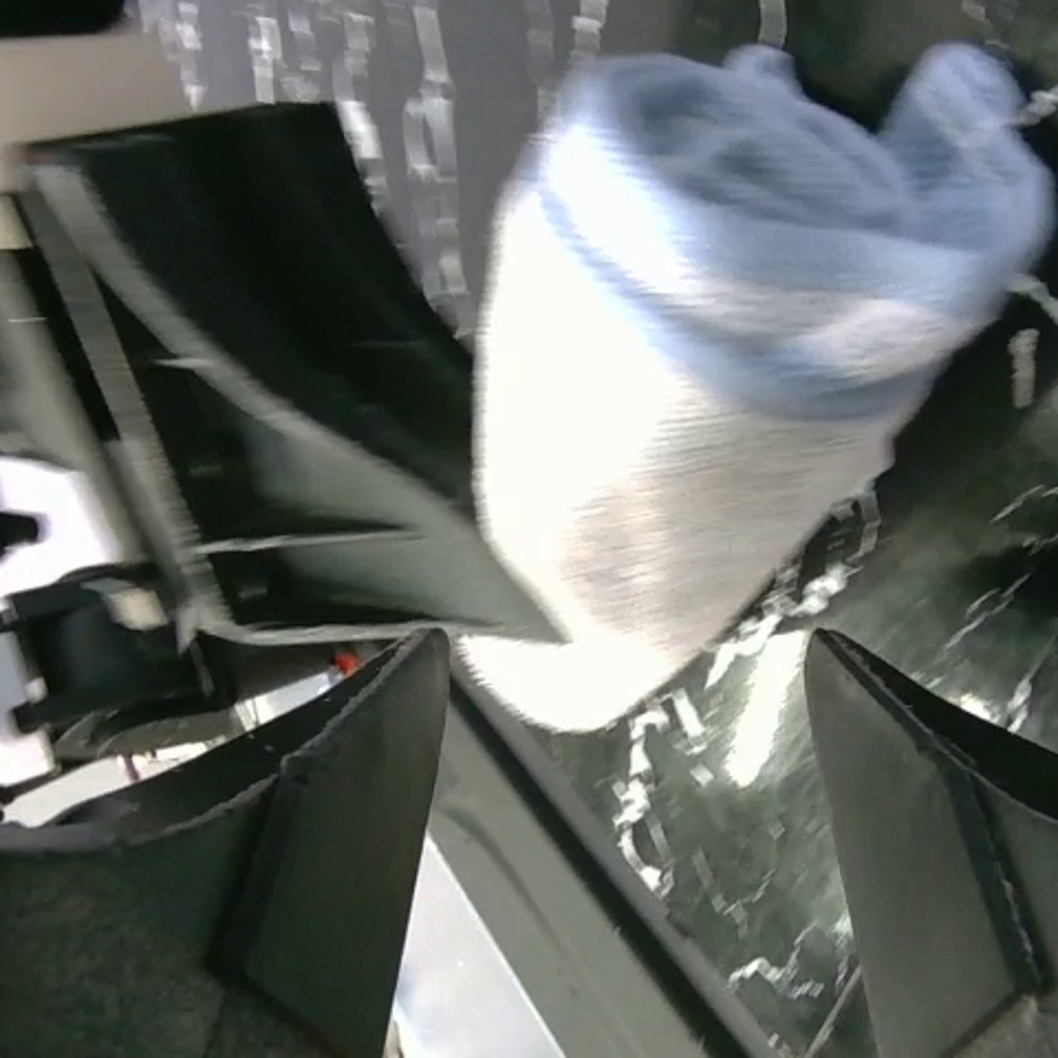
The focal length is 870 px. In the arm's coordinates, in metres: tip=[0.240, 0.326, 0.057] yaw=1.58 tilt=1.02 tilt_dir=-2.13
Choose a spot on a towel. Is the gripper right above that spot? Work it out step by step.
Towel: at (741, 276)
Going straight down, the gripper lands at: (699, 623)
Gap right in the picture: about 0.026 m
Gap up in the picture: about 0.064 m
Picture right, in the arm's axes = (cos(yaw), sin(yaw)) = (cos(1.58), sin(1.58)) = (-0.009, 1.000)
Picture up, in the arm's axes = (-sin(yaw), cos(yaw)) = (-1.000, -0.009)
Move = gap right * picture right + gap up * picture up = 0.026 * (-0.009, 1.000) + 0.064 * (-1.000, -0.009) = (-0.064, 0.025) m
New position = tip + move = (0.240, 0.326) + (-0.064, 0.025) = (0.176, 0.351) m
Length of the move = sqrt((-0.064)^2 + 0.025^2) = 0.069 m
Lined up (within 0.02 m)? 0.069 >= 0.02, so no
